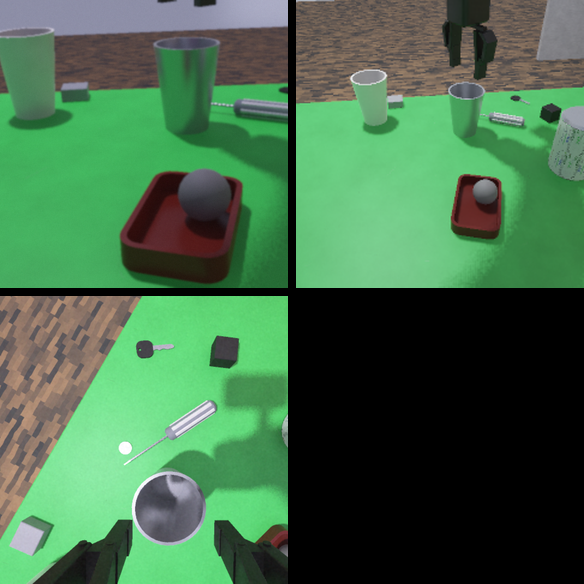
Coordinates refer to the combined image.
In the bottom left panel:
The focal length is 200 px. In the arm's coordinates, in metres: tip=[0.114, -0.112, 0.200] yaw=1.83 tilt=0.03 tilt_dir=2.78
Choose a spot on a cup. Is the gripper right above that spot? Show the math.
Cup: at (168, 507)
Going straight down, the gripper lands at: (168, 487)
Error right in the picture ≈ -0.001 m
Error up in the picture ≈ -0.022 m
Picture right, in the arm's axes = (cos(yaw), sin(yaw)) = (cos(1.83), sin(1.83)) = (-0.256, 0.967)
Picture up, in the arm's axes = (-sin(yaw), cos(yaw)) = (-0.967, -0.256)
Move = error right · picture right + error up · picture up = -0.001 · (-0.256, 0.967) + (-0.022) · (-0.967, -0.256) = (0.022, 0.005) m
Target = tip + move = (0.114, -0.112) + (0.022, 0.005) = (0.136, -0.107) m
Length of the move = √(0.022² + 0.005²) = 0.023 m
Lined up (within 0.02 m)? 0.023 ≥ 0.02, so no
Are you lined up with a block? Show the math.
Block: at (30, 536)
Going straight down, the gripper lands at: (168, 487)
Error right in the picture ≈ -0.182 m
Error up in the picture ≈ -0.061 m
Picture right, in the arm's axes = (cos(yaw), sin(yaw)) = (cos(1.83), sin(1.83)) = (-0.256, 0.967)
Picture up, in the arm's axes = (-sin(yaw), cos(yaw)) = (-0.967, -0.256)
Move = error right · picture right + error up · picture up = -0.182 · (-0.256, 0.967) + (-0.061) · (-0.967, -0.256) = (0.106, -0.160) m
Target = tip + move = (0.114, -0.112) + (0.106, -0.160) = (0.220, -0.272) m
Length of the move = √(0.106² + (-0.160)²) = 0.192 m
Lined up (within 0.02 m)? 0.192 ≥ 0.02, so no
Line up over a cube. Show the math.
Cube: at (224, 352)
Going straight down, the gripper lands at: (168, 487)
Error right in the picture ≈ 0.069 m
Error up in the picture ≈ 0.182 m
Picture right, in the arm's axes = (cos(yaw), sin(yaw)) = (cos(1.83), sin(1.83)) = (-0.256, 0.967)
Picture up, in the arm's axes = (-sin(yaw), cos(yaw)) = (-0.967, -0.256)
Move = error right · picture right + error up · picture up = 0.069 · (-0.256, 0.967) + 0.182 · (-0.967, -0.256) = (-0.194, 0.020) m
Target = tip + move = (0.114, -0.112) + (-0.194, 0.020) = (-0.080, -0.092) m
Length of the move = √((-0.194)² + 0.020²) = 0.195 m
Lined up before the move (within 0.02 m)? 0.195 ≥ 0.02, so no
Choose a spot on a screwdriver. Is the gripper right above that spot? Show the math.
Screwdriver: at (184, 424)
Going straight down, the gripper lands at: (168, 487)
Error right in the picture ≈ 0.020 m
Error up in the picture ≈ 0.089 m
Picture right, in the arm's axes = (cos(yaw), sin(yaw)) = (cos(1.83), sin(1.83)) = (-0.256, 0.967)
Picture up, in the arm's axes = (-sin(yaw), cos(yaw)) = (-0.967, -0.256)
Move = error right · picture right + error up · picture up = 0.020 · (-0.256, 0.967) + 0.089 · (-0.967, -0.256) = (-0.091, -0.003) m
Target = tip + move = (0.114, -0.112) + (-0.091, -0.003) = (0.023, -0.115) m
Length of the move = √((-0.091)² + (-0.003)²) = 0.091 m
Lined up (within 0.02 m)? 0.091 ≥ 0.02, so no
